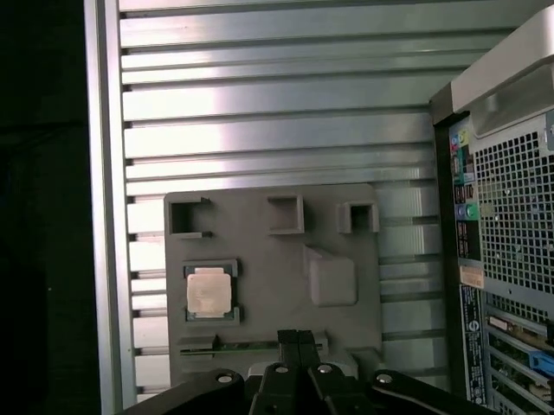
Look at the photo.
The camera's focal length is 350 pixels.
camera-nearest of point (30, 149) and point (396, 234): Point (396, 234).
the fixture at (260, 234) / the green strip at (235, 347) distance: 0.114 m.
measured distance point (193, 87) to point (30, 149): 1.131 m.
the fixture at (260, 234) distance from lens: 0.353 m.
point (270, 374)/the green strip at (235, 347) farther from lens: The green strip at (235, 347).
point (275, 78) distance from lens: 0.365 m.
